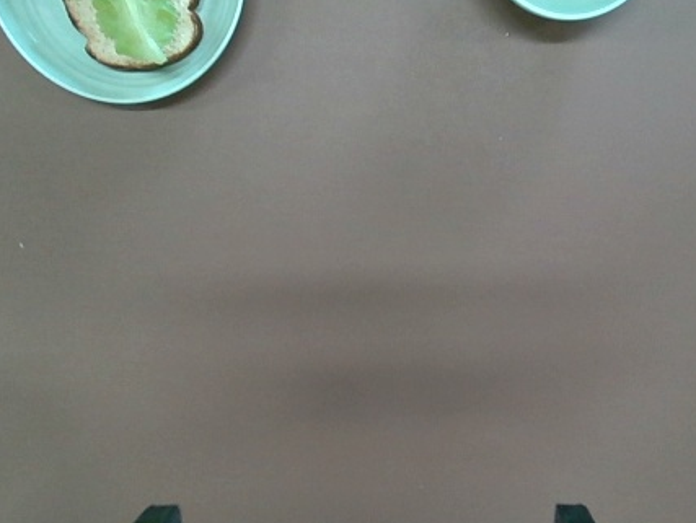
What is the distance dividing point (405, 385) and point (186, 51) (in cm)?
33.0

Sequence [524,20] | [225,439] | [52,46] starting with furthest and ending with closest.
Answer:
1. [225,439]
2. [52,46]
3. [524,20]

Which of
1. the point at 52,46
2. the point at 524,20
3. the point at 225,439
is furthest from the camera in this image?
the point at 225,439

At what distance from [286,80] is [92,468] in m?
0.394

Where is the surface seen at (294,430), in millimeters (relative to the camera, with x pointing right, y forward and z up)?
(-48, 574, -154)

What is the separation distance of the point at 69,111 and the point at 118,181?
0.068 m

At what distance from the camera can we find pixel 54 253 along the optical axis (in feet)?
1.866

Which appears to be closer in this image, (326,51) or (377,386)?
(326,51)

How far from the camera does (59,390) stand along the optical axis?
59.1cm

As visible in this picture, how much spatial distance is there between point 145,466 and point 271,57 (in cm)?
38.2

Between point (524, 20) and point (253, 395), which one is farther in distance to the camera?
point (253, 395)

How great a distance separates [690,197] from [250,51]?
0.383 m

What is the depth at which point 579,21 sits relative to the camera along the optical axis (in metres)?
0.493

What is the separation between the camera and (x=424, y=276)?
21.16 inches

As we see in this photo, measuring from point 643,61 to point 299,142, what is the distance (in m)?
0.287

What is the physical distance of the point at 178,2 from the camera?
1.672ft

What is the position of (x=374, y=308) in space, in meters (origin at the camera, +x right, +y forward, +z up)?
(0.023, 0.547, -0.041)

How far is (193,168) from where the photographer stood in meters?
0.544

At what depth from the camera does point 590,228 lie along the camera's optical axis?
51.8cm

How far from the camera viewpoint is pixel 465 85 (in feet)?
1.671

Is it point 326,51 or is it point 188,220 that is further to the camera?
point 188,220

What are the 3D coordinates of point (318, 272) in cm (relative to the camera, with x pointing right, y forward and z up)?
(-2.4, 54.6, -1.0)

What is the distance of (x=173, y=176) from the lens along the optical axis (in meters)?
0.546
